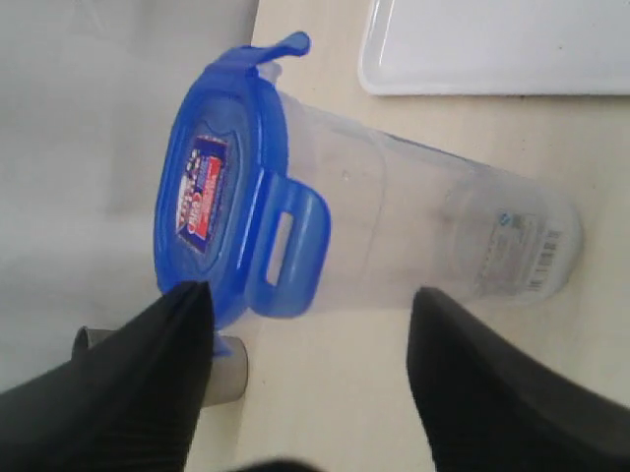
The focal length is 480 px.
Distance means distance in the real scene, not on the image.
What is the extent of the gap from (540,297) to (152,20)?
0.460 metres

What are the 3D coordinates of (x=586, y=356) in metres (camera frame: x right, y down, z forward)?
(0.121, 0.063, 0.217)

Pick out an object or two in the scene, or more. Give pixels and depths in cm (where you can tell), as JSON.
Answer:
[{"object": "tray", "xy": [492, 50], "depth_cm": 27.7}, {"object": "clear container", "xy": [433, 237]}]

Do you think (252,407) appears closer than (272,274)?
No

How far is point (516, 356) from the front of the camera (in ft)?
0.288

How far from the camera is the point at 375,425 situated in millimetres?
326

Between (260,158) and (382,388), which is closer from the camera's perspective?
(260,158)

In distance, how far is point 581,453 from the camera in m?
0.061

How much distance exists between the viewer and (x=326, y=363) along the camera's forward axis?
1.247 feet

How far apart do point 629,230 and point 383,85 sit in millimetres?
196

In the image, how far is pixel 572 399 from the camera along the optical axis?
2.92 inches

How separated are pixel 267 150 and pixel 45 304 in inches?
18.88

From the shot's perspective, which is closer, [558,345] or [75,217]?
[558,345]

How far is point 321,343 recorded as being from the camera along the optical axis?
0.388m

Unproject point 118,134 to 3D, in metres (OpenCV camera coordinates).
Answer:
(-0.204, -0.084, 0.512)

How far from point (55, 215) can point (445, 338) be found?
491 mm

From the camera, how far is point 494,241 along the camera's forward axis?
0.636ft

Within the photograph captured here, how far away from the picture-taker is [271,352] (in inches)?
17.94
